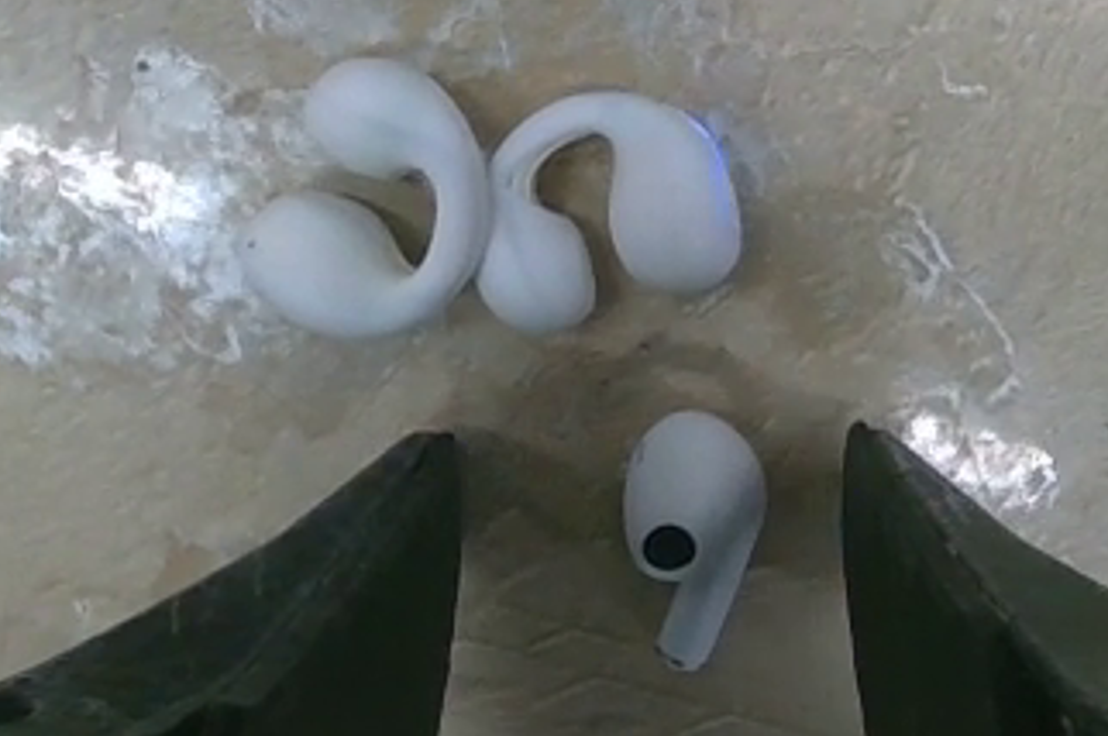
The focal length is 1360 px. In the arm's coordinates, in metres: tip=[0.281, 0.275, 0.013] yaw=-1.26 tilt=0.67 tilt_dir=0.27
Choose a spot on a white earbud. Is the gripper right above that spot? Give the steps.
White earbud: pixel (689, 479)
Going straight down, the gripper lands at: (647, 458)
Gap right in the picture ~ 0.005 m
Gap up in the picture ~ -0.001 m
Picture right, in the arm's axes = (cos(yaw), sin(yaw)) = (cos(-1.26), sin(-1.26)) = (0.306, -0.952)
Picture up, in the arm's axes = (-sin(yaw), cos(yaw)) = (0.952, 0.306)
Move = gap right * picture right + gap up * picture up = 0.005 * (0.306, -0.952) + (-0.001) * (0.952, 0.306) = (0.001, -0.005) m
New position = tip + move = (0.281, 0.275) + (0.001, -0.005) = (0.282, 0.270) m
Length of the move = sqrt(0.001**2 + (-0.005)**2) = 0.005 m
Lined up (within 0.02 m)? 0.005 < 0.02, so yes
